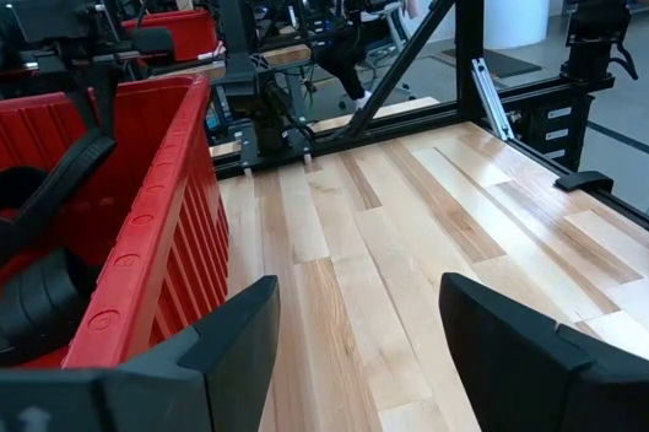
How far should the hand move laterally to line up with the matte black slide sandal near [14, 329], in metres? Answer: Left 0.309 m.
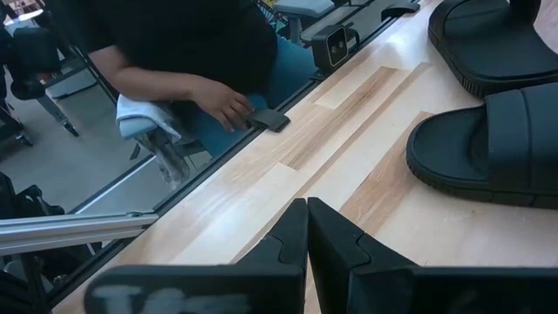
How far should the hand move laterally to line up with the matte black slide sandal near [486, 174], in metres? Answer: Right 0.137 m.
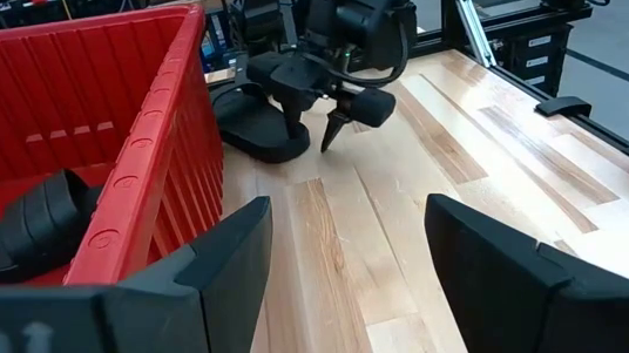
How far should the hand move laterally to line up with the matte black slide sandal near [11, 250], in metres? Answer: Left 0.316 m.
